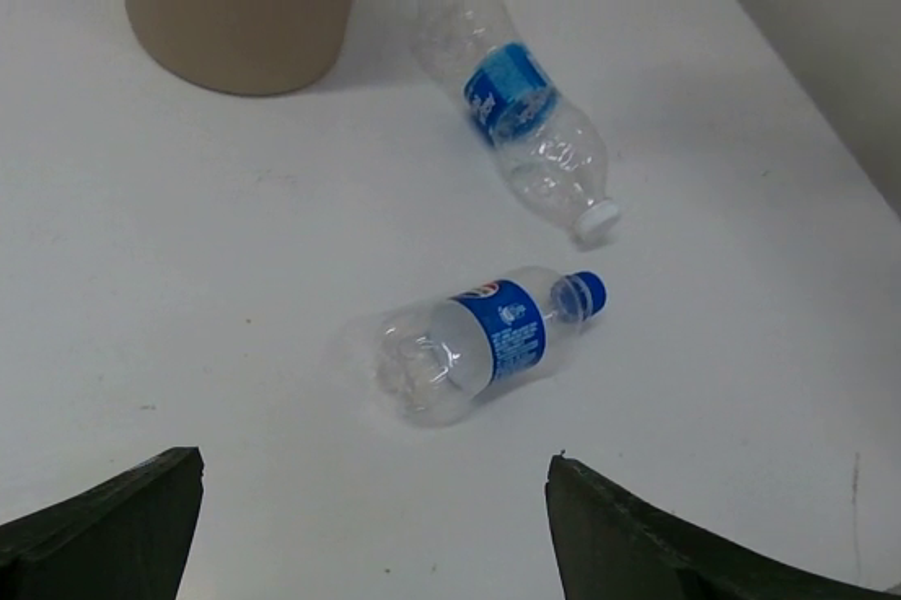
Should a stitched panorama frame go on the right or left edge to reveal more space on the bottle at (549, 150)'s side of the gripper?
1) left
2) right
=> 2
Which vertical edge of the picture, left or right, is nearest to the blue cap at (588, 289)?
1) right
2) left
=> 1
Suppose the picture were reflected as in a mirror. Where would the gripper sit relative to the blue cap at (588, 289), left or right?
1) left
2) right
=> 2
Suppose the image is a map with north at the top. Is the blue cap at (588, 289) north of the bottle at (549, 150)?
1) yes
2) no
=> 2
